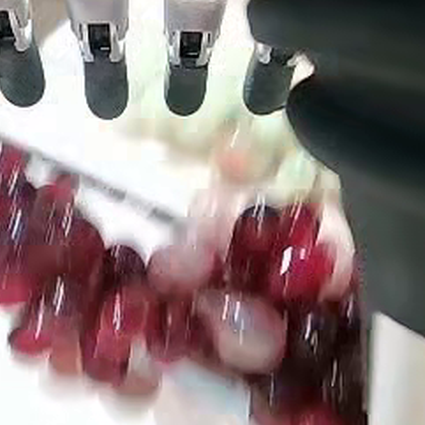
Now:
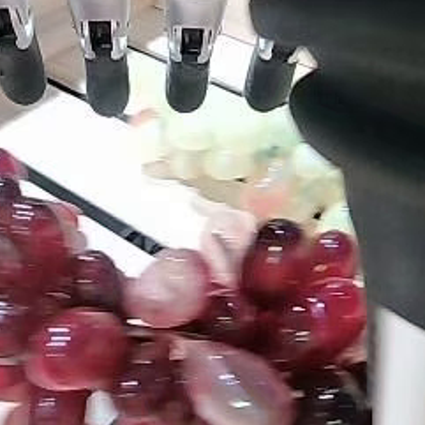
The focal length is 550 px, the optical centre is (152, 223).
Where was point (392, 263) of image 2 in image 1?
on the gripper
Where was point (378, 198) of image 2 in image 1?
on the gripper
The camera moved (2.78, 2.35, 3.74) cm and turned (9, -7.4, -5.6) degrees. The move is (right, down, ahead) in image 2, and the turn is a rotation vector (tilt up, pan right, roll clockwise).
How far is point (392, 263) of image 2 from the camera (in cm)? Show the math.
Match in image 1: it moves with the camera, so can't triangulate
Depth by eye ≈ 7.2 cm
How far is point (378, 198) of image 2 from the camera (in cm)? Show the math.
Match in image 1: it moves with the camera, so can't triangulate
Depth by eye ≈ 6.7 cm
